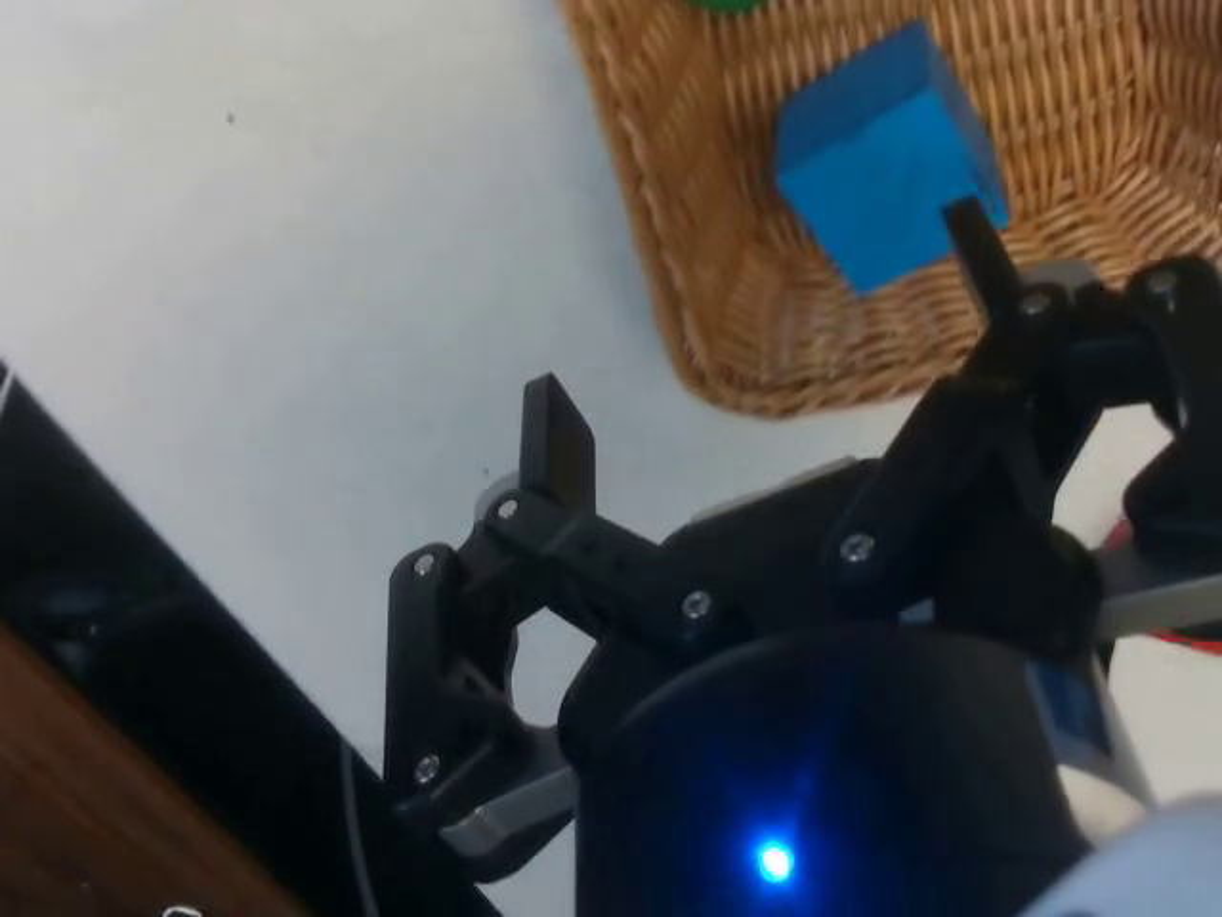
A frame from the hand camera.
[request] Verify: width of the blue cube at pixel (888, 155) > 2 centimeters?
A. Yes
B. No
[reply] A
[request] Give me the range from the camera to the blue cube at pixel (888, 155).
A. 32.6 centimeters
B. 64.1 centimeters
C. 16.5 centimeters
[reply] A
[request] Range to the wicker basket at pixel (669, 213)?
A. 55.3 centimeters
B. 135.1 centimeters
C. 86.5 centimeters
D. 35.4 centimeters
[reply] D
